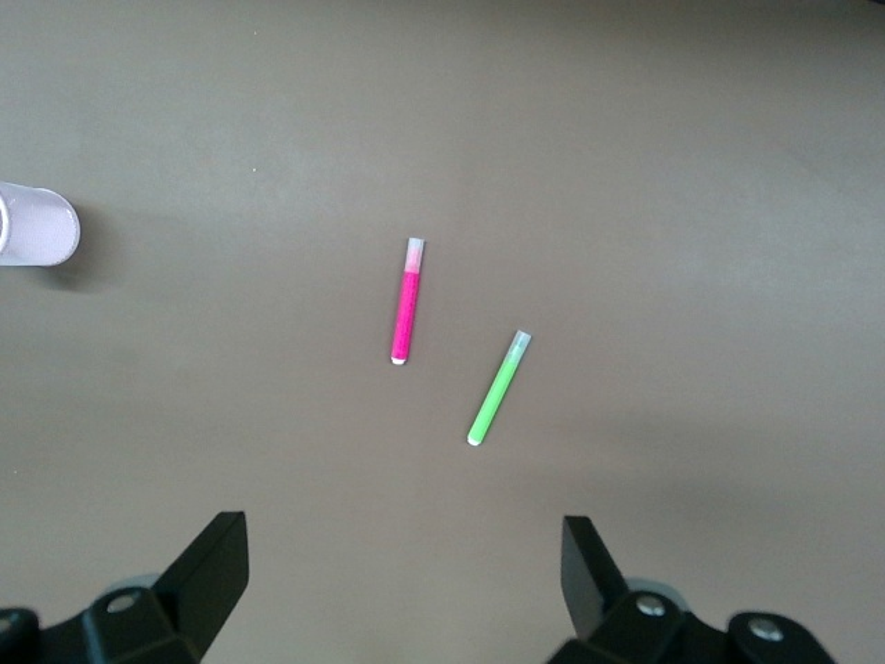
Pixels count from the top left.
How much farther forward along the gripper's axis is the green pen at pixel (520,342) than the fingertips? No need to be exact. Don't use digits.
Sixteen inches
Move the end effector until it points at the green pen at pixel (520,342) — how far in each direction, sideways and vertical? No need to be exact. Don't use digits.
Right four inches, up zero inches
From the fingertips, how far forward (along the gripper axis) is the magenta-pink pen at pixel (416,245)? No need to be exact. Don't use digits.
Sixteen inches
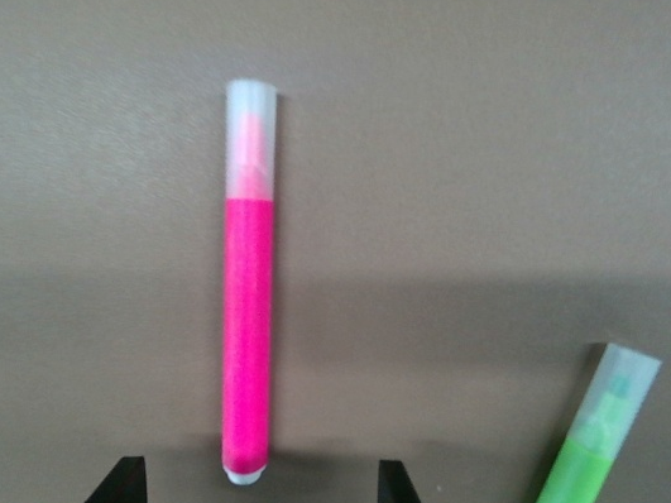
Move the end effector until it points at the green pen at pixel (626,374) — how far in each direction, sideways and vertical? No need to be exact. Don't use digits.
Right five inches, up one inch
